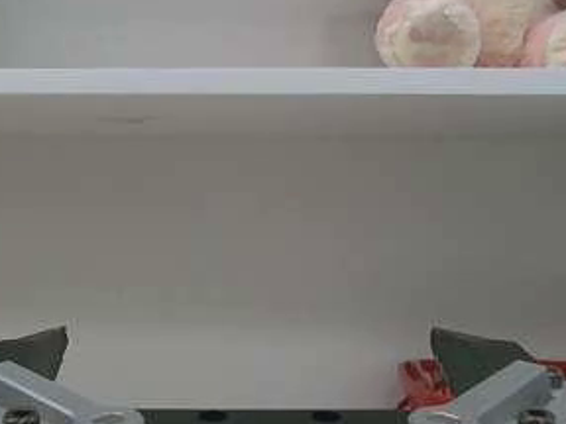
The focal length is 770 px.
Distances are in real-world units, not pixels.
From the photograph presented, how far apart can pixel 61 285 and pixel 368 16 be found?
1.324 ft

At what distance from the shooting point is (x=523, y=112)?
599 millimetres

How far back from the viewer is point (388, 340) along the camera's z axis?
75.4 cm

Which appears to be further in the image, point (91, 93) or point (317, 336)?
point (317, 336)

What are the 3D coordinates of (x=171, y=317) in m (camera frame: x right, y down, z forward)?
(-0.109, 0.102, 0.751)

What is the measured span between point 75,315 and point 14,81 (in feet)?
1.000

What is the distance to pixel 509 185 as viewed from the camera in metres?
0.760

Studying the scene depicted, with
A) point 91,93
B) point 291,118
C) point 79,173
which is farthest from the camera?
point 79,173

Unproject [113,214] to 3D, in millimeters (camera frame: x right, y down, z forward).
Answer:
(-169, 3, 753)

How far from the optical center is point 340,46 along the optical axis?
75.9 cm

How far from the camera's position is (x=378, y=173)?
2.487 feet

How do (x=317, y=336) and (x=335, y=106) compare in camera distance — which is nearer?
(x=335, y=106)

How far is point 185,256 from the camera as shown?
0.753 metres

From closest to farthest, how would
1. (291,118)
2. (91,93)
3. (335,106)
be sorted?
(91,93), (335,106), (291,118)

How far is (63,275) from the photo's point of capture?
0.751 m

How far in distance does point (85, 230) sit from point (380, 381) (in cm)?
32.1

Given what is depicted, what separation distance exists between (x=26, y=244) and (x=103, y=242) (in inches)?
3.06

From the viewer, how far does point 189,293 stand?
0.752 m

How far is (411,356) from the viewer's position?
0.755m

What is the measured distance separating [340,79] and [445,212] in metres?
0.282

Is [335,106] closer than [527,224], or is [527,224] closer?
[335,106]

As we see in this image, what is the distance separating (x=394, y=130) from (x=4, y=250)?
1.301ft

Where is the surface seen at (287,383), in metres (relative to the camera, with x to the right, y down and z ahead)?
(0.003, 0.164, 0.751)
